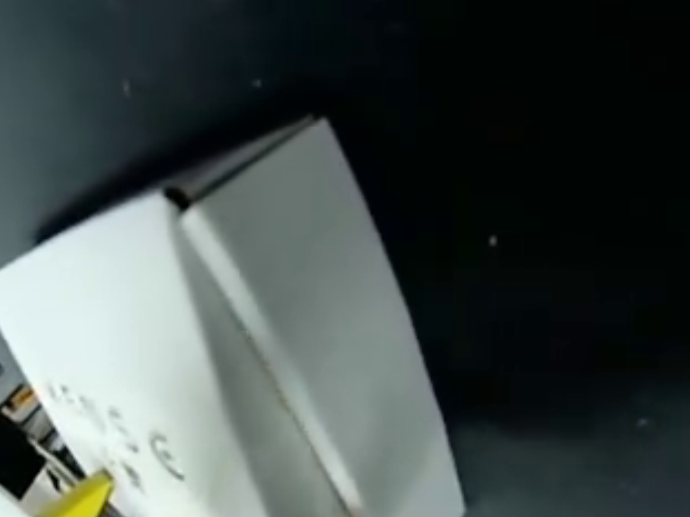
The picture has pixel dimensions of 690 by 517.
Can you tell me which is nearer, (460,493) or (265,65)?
(265,65)

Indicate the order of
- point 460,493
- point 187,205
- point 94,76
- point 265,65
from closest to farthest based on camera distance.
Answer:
point 187,205 → point 265,65 → point 94,76 → point 460,493

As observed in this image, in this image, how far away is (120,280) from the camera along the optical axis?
0.292 ft

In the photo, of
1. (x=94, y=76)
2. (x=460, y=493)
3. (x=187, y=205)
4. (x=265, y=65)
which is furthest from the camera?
(x=460, y=493)

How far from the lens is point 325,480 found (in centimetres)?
9.4

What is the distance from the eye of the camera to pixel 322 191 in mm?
91

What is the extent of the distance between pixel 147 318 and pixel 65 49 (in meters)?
0.092

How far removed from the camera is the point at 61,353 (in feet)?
0.432

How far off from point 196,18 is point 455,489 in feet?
0.496

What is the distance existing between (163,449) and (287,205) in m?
0.072

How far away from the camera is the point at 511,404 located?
11.2cm

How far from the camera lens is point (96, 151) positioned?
0.136 meters

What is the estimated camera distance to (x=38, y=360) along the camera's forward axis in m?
0.157

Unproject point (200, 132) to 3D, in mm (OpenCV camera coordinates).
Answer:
(-35, -34, 112)

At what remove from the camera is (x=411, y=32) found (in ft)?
0.249

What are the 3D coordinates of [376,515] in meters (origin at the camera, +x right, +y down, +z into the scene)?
(0.010, 0.061, 0.101)

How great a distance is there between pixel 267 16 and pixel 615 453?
0.422 ft

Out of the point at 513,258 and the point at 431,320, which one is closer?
the point at 513,258

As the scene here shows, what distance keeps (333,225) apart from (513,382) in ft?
0.193

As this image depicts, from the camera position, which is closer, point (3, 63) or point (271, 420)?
point (271, 420)

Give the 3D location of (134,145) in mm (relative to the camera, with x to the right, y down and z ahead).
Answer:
(-60, -37, 126)

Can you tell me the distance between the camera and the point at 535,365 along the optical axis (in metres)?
0.102

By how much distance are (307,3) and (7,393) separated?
1.964m
